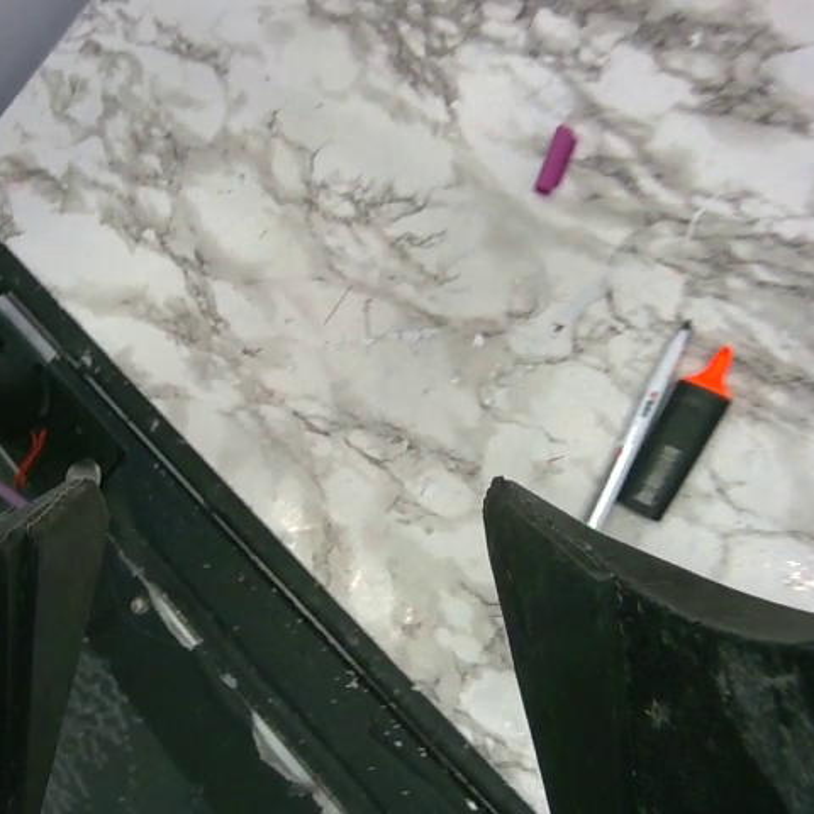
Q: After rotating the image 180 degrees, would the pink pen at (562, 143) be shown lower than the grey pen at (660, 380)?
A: yes
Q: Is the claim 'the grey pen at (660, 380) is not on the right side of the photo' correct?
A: no
